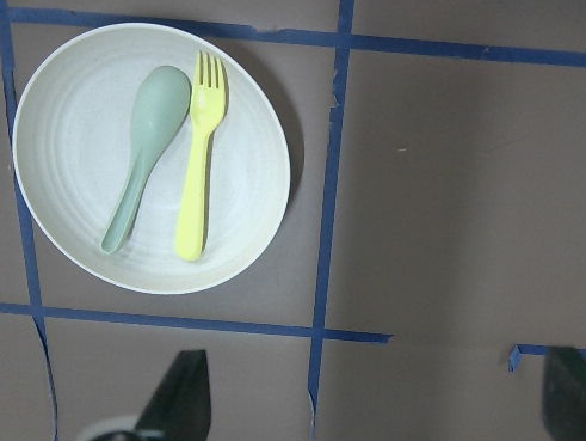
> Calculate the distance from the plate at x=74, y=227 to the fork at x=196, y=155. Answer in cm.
11.1 cm
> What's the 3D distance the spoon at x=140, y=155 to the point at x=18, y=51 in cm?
11.1 cm
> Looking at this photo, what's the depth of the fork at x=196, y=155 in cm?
41.6 cm
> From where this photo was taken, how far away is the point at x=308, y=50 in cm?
39.3 cm
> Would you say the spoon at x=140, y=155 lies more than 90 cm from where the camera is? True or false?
false
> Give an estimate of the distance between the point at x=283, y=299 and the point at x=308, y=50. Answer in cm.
19.8 cm
